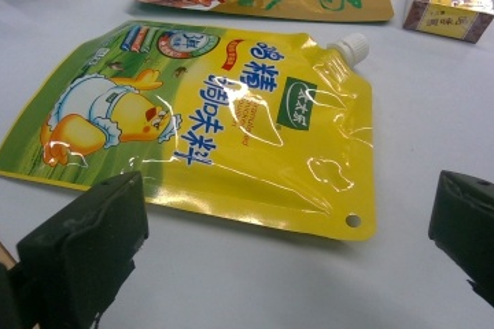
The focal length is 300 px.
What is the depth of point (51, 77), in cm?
18.6
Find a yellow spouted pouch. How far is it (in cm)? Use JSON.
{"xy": [232, 129], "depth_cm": 16.0}
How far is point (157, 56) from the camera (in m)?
0.190
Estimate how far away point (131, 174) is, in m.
0.083
